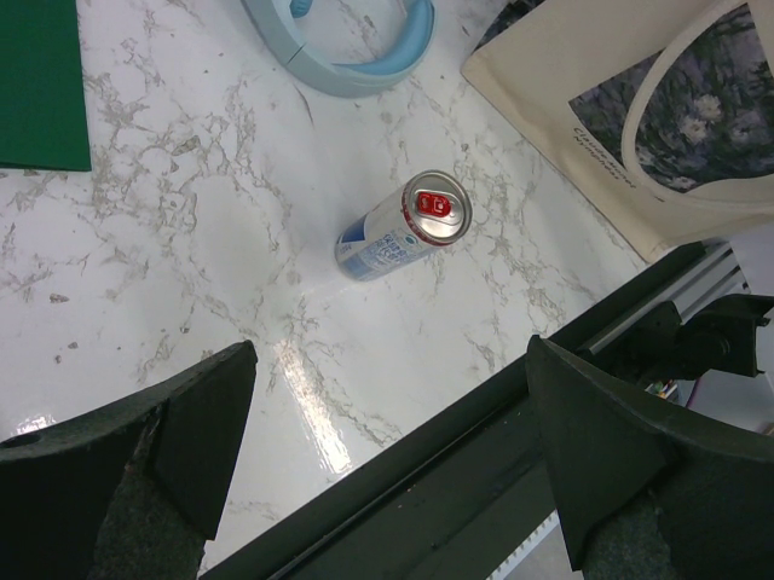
- Robot, how far are your fingertips from the green folder @ (44, 135)?
a: 152 mm
b: 72 mm
c: 321 mm
- c
- Could you estimate how far the slim shiny can @ (426, 216) is from the camera?
a: 147 mm
b: 69 mm
c: 659 mm
d: 311 mm
- d
- Looking at the image, is the slim shiny can @ (426, 216) situated on the gripper's left or right?
a: right
b: left
- a
